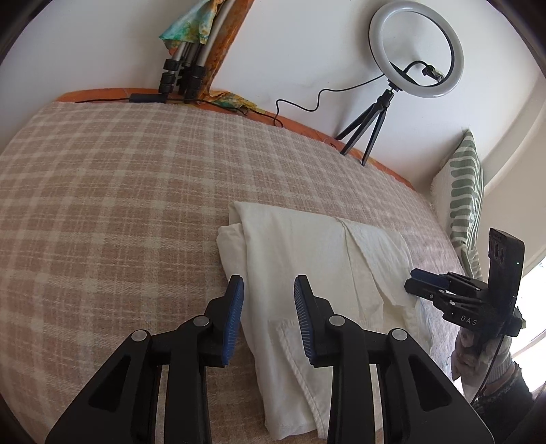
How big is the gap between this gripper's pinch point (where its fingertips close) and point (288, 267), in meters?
0.03

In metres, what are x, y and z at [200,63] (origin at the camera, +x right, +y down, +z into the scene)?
(-0.112, -0.267, 0.250)

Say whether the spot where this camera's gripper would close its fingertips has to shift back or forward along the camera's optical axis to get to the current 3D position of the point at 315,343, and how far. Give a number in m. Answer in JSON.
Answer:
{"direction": "back", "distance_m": 0.062}

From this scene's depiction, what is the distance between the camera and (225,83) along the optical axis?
342mm

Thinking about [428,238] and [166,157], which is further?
[428,238]

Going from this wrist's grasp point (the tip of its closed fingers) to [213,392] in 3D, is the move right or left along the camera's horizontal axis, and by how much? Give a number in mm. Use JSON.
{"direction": "left", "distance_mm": 36}

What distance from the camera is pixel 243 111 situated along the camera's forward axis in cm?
34.8

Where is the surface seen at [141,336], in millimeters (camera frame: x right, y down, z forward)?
(-50, 43, 62)

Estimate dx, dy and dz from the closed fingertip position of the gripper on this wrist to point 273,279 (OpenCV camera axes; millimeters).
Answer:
(4, 1, 10)

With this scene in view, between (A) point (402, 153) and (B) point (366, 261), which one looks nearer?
(B) point (366, 261)

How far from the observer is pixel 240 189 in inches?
8.75

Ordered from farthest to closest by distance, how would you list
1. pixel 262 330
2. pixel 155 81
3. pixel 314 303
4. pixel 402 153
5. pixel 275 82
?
pixel 402 153 > pixel 275 82 > pixel 155 81 > pixel 262 330 > pixel 314 303

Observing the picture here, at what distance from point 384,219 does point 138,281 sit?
0.38m

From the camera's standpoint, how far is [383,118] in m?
0.39

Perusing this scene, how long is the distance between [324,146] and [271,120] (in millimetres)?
127

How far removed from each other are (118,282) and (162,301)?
0.116 feet

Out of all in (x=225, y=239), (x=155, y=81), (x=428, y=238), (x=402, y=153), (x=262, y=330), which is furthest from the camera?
(x=402, y=153)

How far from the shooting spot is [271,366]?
103 mm

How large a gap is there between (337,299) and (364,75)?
493 mm

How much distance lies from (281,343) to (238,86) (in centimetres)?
43.5

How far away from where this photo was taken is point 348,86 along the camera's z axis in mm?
385

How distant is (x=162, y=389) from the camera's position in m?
0.09

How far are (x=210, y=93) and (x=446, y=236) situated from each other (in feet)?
2.90

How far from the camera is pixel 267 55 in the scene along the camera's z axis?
0.30 metres

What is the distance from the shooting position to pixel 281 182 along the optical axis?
0.26 meters

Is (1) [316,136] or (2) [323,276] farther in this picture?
(1) [316,136]

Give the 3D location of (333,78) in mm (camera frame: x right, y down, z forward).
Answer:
(145, -332, 366)
